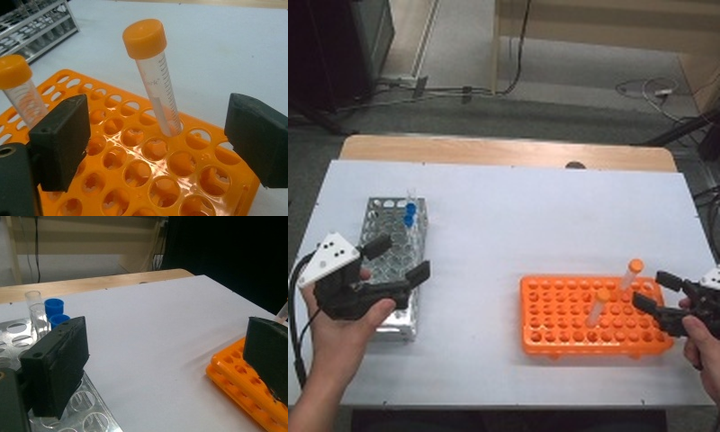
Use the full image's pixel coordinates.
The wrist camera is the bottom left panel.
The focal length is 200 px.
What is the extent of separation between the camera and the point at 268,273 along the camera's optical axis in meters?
1.060

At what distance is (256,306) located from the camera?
57.5 cm

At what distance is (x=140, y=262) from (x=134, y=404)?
196.3 cm

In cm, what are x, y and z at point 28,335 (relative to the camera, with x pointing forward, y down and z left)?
(21.0, 1.3, 12.5)

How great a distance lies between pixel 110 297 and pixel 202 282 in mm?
343

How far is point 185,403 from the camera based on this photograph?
267 mm

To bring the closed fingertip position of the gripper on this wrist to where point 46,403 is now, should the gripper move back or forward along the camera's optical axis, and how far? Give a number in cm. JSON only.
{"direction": "back", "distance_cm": 4.6}

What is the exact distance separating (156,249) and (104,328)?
5.688 feet

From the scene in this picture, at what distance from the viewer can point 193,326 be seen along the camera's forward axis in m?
0.422

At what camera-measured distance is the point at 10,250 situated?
138.5cm

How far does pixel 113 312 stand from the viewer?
40.7 centimetres

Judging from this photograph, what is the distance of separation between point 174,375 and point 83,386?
165 millimetres

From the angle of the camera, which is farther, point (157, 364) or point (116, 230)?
point (116, 230)

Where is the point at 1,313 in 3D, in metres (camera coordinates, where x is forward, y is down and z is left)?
(0.333, -0.018, 0.245)

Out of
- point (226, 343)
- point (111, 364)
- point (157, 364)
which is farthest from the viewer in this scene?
point (226, 343)

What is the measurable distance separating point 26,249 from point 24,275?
233 millimetres

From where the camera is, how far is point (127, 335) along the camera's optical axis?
1.168 feet

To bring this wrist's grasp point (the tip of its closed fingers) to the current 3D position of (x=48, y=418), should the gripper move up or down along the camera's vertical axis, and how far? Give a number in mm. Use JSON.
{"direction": "down", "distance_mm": 67}

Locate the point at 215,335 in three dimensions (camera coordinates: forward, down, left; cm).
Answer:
(41.3, 2.4, -15.2)

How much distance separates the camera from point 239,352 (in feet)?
0.998

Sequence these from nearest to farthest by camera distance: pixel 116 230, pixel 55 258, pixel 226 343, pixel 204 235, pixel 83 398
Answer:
pixel 83 398
pixel 226 343
pixel 204 235
pixel 116 230
pixel 55 258

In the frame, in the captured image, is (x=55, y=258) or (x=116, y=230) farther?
(x=55, y=258)

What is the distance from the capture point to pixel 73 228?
1424 millimetres

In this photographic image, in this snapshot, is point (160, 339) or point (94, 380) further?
point (160, 339)

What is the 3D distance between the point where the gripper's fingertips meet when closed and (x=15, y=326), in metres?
0.185

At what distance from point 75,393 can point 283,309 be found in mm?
362

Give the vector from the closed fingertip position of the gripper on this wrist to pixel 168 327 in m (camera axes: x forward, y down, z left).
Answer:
(0.289, 0.002, -0.040)
